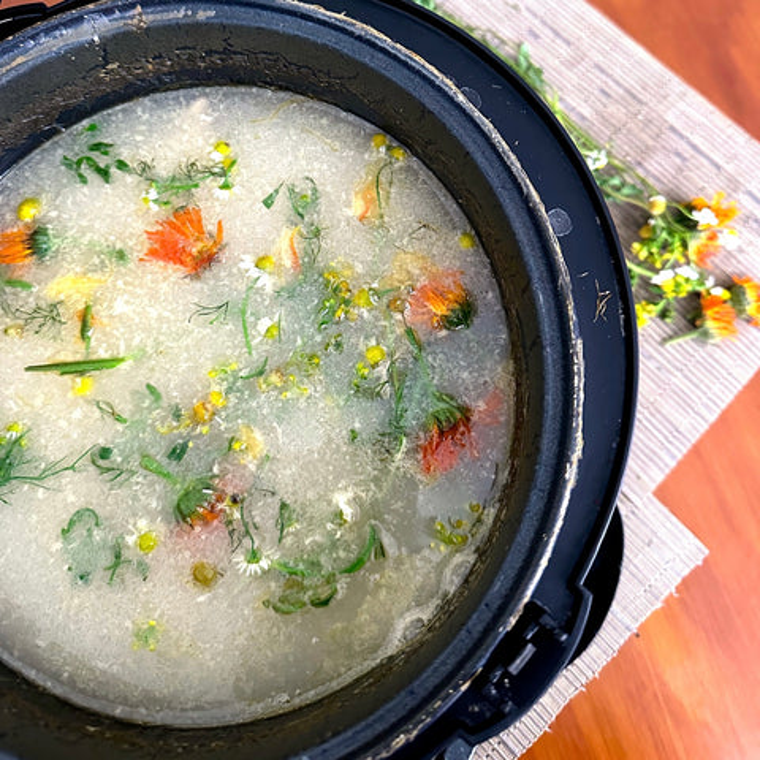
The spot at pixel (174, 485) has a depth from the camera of 45 centimetres.
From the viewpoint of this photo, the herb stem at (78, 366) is 45 centimetres away.
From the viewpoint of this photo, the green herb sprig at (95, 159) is 47 centimetres away.
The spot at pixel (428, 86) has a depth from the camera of 41 centimetres.
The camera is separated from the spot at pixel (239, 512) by 45 centimetres.
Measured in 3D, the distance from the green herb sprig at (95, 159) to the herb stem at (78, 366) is 8 centimetres.
